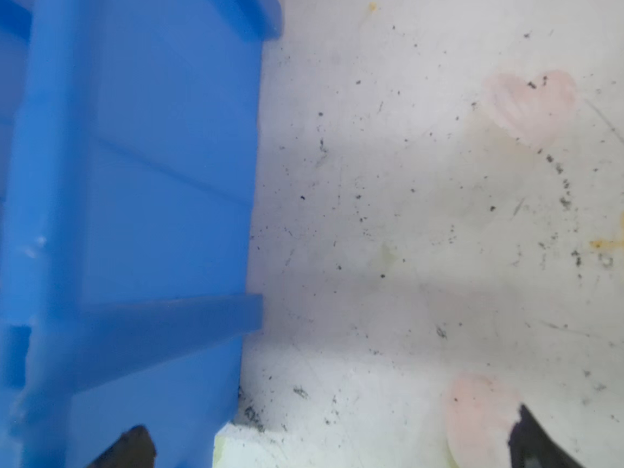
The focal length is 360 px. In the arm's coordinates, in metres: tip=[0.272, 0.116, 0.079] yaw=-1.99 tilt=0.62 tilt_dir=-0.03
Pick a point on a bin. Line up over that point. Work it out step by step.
Bin: pixel (43, 34)
Spot straight below the gripper: (371, 371)
Error right in the picture ≈ -0.049 m
Error up in the picture ≈ 0.088 m
Picture right, in the arm's axes = (cos(yaw), sin(yaw)) = (cos(-1.99), sin(-1.99)) = (-0.407, -0.913)
Picture up, in the arm's axes = (-sin(yaw), cos(yaw)) = (0.913, -0.407)
Move = error right × picture right + error up × picture up = -0.049 × (-0.407, -0.913) + 0.088 × (0.913, -0.407) = (0.100, 0.009) m
Target = tip + move = (0.272, 0.116) + (0.100, 0.009) = (0.372, 0.125) m
Distance to move = √(0.100² + 0.009²) = 0.100 m
Lined up to begin with (within 0.02 m)? 0.100 ≥ 0.02, so no
